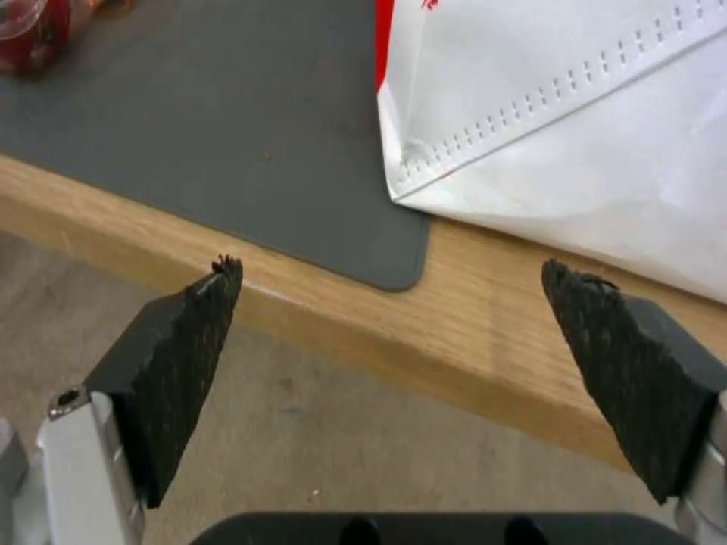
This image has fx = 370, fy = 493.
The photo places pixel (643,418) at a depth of 3.3 inches.
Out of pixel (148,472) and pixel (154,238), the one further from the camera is pixel (154,238).
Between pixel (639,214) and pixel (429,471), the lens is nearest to pixel (639,214).
